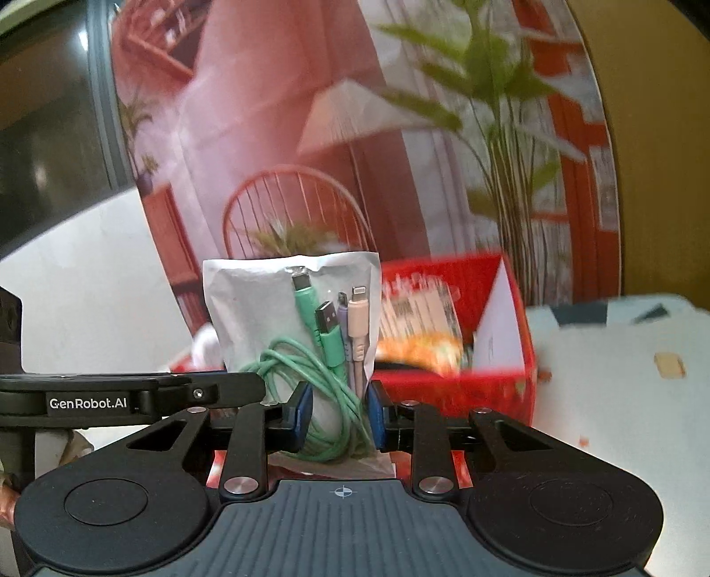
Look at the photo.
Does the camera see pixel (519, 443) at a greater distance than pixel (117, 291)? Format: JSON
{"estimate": false}
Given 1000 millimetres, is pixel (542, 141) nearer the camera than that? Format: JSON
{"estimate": true}
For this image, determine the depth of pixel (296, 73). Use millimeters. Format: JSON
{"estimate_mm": 564}
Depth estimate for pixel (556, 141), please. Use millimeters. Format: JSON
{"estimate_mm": 430}
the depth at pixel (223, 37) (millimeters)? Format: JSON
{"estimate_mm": 569}
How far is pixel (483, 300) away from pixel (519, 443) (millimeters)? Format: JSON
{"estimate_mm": 330}
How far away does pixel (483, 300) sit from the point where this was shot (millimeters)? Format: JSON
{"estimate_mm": 373}
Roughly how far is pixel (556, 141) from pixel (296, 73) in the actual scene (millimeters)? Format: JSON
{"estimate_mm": 526}
